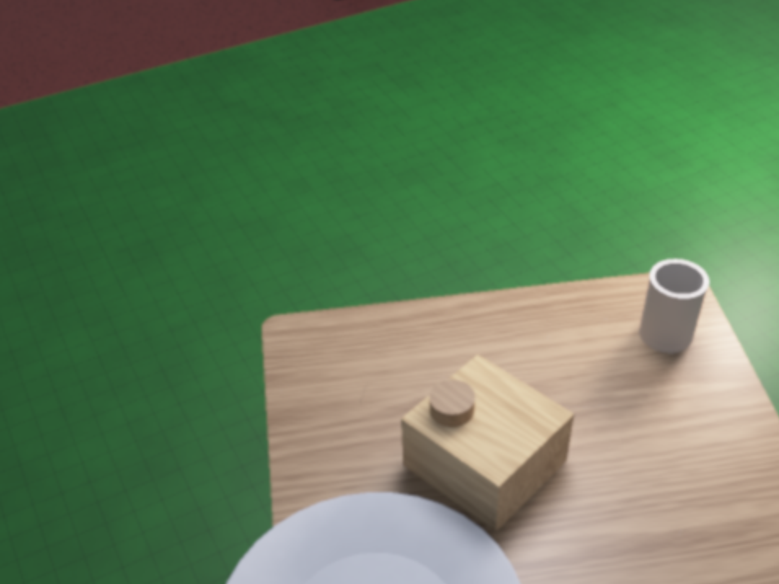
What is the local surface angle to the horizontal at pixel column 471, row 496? about 90°
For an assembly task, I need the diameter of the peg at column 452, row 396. about 4.0cm
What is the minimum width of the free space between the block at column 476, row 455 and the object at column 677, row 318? about 17.7cm
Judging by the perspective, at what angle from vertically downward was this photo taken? about 48°
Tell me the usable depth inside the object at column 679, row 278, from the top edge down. about 7.4cm
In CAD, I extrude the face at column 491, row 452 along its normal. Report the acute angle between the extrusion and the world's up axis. about 0°
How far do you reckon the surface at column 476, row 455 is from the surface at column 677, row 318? about 27.8cm
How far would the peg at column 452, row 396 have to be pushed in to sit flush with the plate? about 1.8cm
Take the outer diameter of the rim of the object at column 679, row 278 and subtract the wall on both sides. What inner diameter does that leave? about 4.9cm
